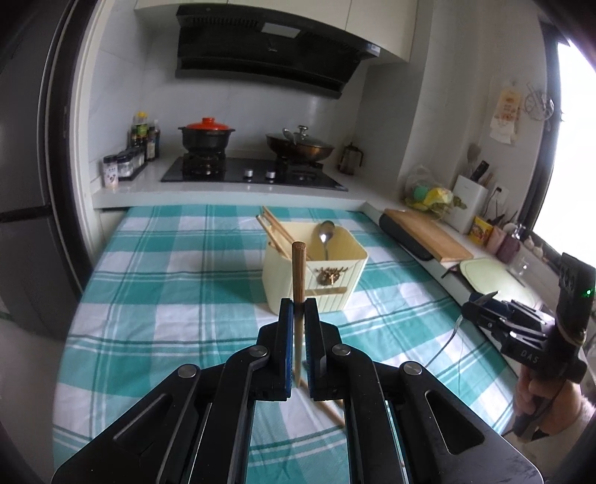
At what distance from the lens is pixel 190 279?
1.403ft

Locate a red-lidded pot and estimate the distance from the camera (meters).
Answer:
(206,136), 0.788 meters

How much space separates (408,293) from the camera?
0.521 metres

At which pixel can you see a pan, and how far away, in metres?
(299, 147), 0.879 metres

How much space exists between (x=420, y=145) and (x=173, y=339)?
119.7 centimetres

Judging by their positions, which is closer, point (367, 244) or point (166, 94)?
point (367, 244)

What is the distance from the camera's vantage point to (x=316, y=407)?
262 millimetres

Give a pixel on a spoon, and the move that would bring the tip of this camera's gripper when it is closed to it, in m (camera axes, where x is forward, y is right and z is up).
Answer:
(325,233), offset (0.336, 0.060, 0.062)

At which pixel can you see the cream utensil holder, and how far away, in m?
[316, 279], 0.368 m

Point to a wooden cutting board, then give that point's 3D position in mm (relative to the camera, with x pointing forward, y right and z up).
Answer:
(428, 236), at (663, 430, 31)

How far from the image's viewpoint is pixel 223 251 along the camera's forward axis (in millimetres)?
530

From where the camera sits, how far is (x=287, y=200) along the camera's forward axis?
0.792 m

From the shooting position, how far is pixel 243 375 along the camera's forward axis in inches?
2.49

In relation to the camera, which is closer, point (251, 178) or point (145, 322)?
point (145, 322)

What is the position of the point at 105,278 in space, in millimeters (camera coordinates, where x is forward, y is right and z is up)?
(357, -401, -67)

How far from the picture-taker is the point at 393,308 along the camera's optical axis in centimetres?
46.9

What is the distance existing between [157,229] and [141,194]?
0.570 ft

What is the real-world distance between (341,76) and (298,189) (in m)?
0.726

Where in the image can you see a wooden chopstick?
(298, 276)

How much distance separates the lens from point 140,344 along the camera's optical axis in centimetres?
27.6

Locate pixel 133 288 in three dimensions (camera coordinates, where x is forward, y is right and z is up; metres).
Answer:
(0.364, -0.320, -0.083)

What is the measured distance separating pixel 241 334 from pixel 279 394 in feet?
1.028
